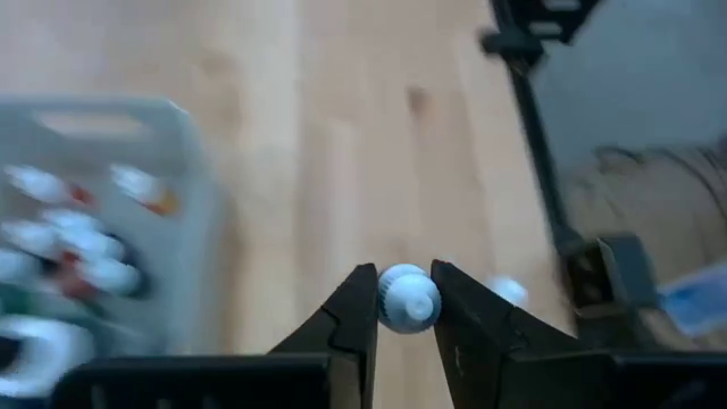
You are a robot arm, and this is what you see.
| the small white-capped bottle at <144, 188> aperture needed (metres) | 0.018 |
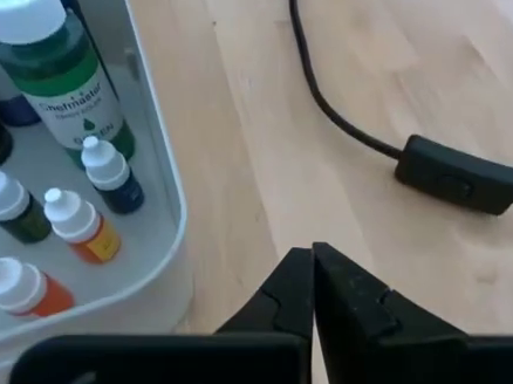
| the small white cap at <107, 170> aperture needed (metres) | 0.015 |
